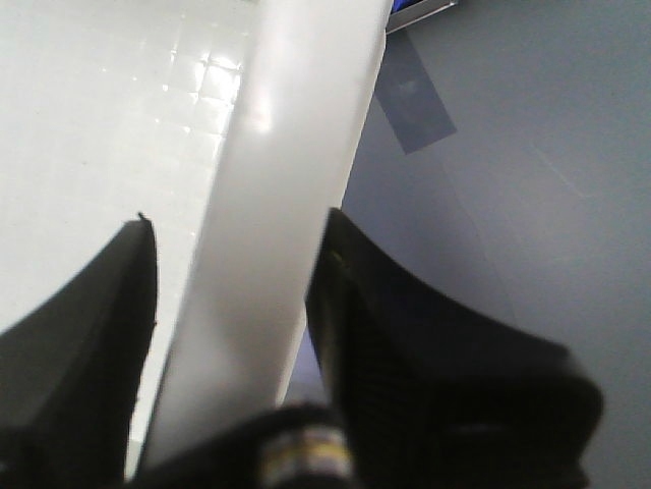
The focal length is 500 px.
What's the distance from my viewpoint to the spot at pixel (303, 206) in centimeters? 8.3 centimetres
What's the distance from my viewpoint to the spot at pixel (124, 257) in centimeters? 9.9 centimetres
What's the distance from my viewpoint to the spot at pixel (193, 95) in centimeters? 27.0 centimetres
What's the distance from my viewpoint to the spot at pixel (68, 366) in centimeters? 6.6 centimetres
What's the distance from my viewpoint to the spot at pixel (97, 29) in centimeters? 26.9 centimetres
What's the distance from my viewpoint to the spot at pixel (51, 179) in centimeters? 28.3 centimetres
